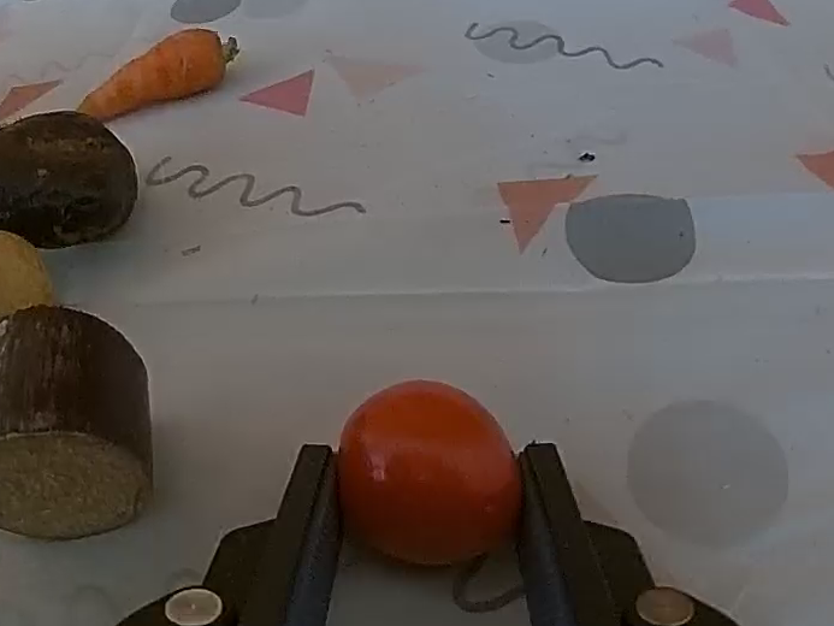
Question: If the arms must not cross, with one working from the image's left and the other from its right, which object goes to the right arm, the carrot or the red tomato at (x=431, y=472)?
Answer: the red tomato

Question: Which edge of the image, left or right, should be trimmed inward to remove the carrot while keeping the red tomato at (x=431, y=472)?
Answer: left

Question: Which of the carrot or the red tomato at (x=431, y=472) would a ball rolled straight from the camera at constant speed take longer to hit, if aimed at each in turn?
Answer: the carrot

